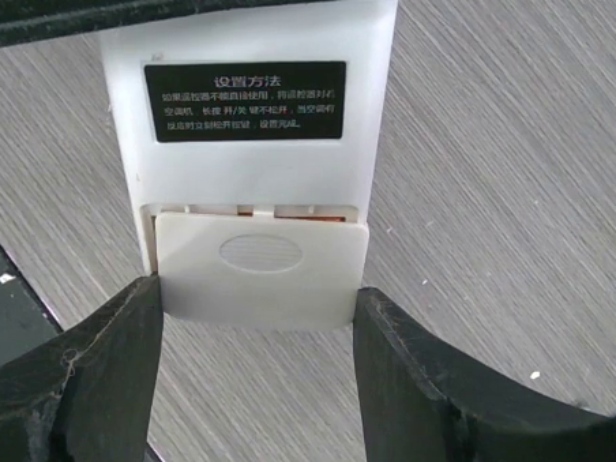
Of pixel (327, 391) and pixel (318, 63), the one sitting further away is pixel (327, 391).
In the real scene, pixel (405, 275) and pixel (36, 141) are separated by 21.7 centimeters, point to point.
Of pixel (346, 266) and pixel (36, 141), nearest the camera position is pixel (346, 266).
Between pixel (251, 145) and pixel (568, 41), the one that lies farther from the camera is pixel (568, 41).
